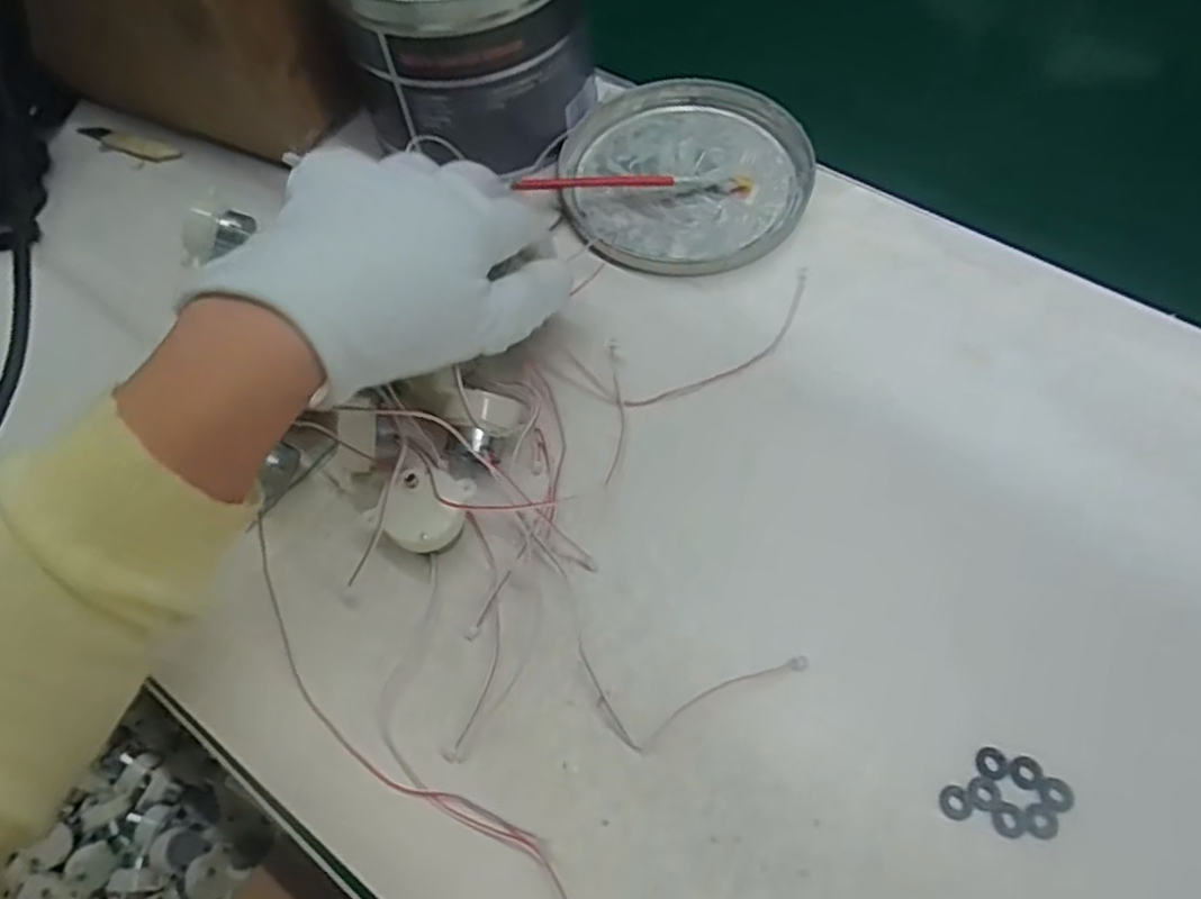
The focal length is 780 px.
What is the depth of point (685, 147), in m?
0.411
